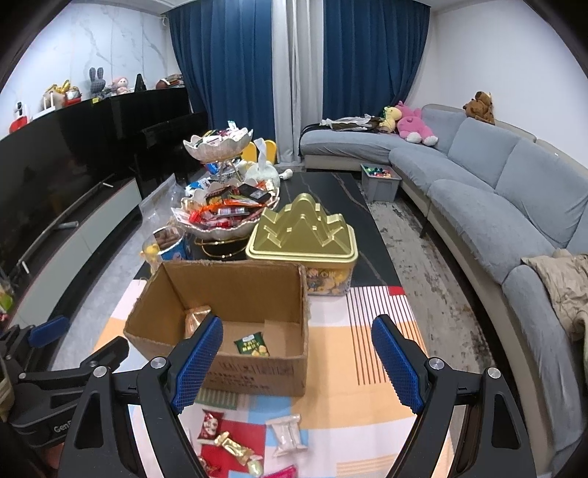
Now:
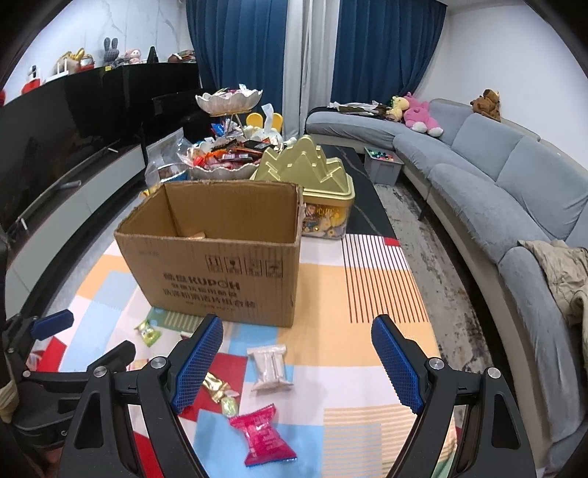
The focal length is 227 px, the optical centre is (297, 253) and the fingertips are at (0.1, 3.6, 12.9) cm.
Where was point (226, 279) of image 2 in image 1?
[241, 375]
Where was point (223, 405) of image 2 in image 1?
[249, 467]
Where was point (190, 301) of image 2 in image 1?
[207, 382]
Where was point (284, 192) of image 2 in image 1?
[286, 274]
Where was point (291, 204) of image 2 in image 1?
[295, 285]
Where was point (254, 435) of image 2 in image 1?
out of view
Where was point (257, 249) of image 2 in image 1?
[268, 361]
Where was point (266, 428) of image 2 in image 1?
out of view
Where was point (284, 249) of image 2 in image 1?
[293, 360]
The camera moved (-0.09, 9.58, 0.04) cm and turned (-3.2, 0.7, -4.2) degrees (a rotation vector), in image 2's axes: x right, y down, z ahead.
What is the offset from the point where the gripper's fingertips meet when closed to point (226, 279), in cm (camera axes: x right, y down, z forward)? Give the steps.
In image 1: (241, 375)
Lens distortion: too large to triangulate
Depth by eye ≈ 24.0 cm
Right of the camera ≈ -7.7 cm
Down from the camera ≈ 2.9 cm
Offset = (right, down, depth) - fingertips = (-7.7, 2.9, 24.0) - (0.1, 3.6, 12.9) = (-7.8, -0.7, 11.1) cm
If I closed now, would that point be between the fingertips? no
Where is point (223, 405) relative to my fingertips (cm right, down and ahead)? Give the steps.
In image 1: (249, 467)
Lens distortion: too large to triangulate
Depth by eye ≈ 21.2 cm
Right of the camera ≈ -8.6 cm
Down from the camera ≈ 17.8 cm
Offset = (right, down, depth) - fingertips = (-8.6, 17.8, 21.2) - (0.1, 3.6, 12.9) = (-8.7, 14.2, 8.3) cm
If I closed now, would that point be between the fingertips? no
